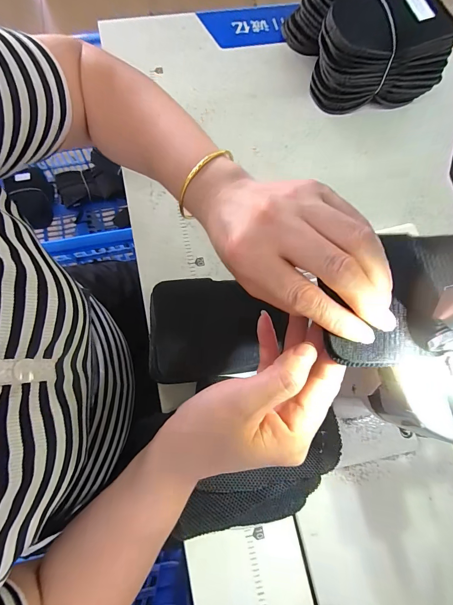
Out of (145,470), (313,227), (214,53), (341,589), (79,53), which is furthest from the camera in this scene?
(214,53)

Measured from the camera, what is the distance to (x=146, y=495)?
0.651 feet

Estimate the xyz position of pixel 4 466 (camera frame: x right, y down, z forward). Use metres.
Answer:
(-0.129, 0.096, 0.176)

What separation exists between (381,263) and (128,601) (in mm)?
296

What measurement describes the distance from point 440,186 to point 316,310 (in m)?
0.36

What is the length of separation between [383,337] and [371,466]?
22.0cm

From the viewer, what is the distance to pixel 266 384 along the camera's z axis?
0.567 ft

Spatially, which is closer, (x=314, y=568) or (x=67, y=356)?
(x=67, y=356)

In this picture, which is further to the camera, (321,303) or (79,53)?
(79,53)

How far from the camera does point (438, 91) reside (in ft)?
1.47

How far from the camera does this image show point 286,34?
47.6cm

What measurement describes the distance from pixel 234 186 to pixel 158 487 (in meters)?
0.21

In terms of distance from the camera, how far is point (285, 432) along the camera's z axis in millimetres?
173

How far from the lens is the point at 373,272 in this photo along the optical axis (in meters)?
0.16

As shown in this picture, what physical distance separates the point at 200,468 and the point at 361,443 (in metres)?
0.22

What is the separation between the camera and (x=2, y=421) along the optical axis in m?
0.18

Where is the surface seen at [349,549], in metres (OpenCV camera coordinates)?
(0.122, 0.246, 0.313)

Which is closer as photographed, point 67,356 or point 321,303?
point 321,303

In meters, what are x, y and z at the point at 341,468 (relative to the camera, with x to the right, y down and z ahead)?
(0.119, 0.173, 0.328)

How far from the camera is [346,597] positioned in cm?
30.2

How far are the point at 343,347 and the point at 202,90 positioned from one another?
44.3cm

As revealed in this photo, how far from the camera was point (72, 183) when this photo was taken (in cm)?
90.6

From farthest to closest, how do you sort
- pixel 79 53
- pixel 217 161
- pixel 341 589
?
pixel 341 589, pixel 79 53, pixel 217 161
